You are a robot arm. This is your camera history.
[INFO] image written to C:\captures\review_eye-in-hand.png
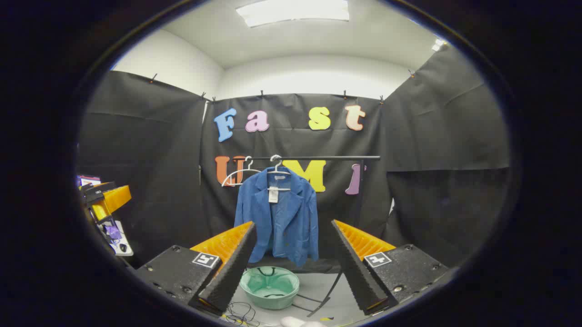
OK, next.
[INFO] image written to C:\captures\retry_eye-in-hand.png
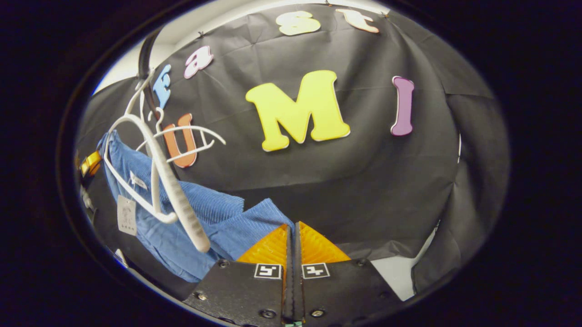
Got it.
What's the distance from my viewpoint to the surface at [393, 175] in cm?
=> I'd estimate 54.3 cm.
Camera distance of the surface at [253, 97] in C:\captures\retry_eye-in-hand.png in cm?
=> 50.1 cm.
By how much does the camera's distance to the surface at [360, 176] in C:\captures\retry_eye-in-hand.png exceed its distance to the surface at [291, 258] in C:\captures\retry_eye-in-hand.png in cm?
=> Roughly 47.4 cm.
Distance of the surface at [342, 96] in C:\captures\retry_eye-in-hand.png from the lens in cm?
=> 45.3 cm or so.
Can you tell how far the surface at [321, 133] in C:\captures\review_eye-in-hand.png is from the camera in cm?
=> The depth is 124.8 cm.
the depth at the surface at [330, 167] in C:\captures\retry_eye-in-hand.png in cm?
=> That's 54.6 cm.
